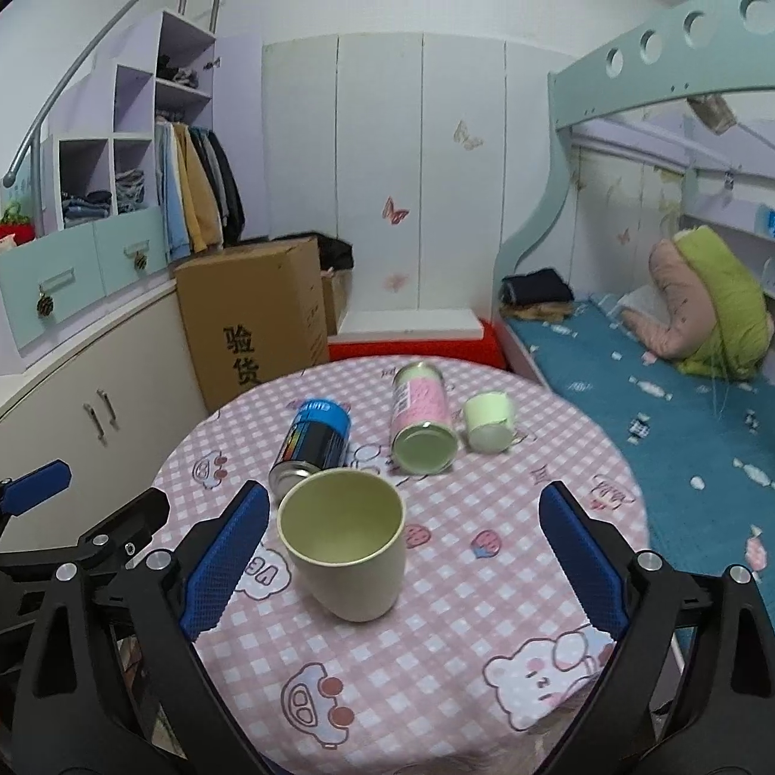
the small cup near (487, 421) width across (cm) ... 5.5
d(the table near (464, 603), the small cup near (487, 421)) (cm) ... 19.5
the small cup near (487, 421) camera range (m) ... 0.386
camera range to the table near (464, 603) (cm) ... 25.2
